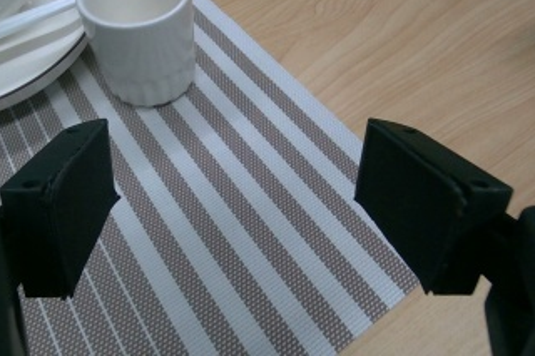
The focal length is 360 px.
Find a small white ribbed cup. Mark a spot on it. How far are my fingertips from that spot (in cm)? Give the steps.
Where the fingertips would meet: pixel (230, 139), depth ~ 10.8 cm
Small white ribbed cup: pixel (137, 30), depth ~ 18.5 cm
Forward = object depth - fingertip depth = 18.5 - 10.8 = 7.7 cm
Right of the fingertips ~ -4.4 cm
Down from the fingertips ~ -5.9 cm
Straight-line distance = sqrt(forward**2 + right**2 + down**2) = sqrt(7.7**2 + (-4.4)**2 + (-5.9)**2) = 10.7 cm
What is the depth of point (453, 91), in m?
0.246
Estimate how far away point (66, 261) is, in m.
0.077
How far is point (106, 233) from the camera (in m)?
0.199
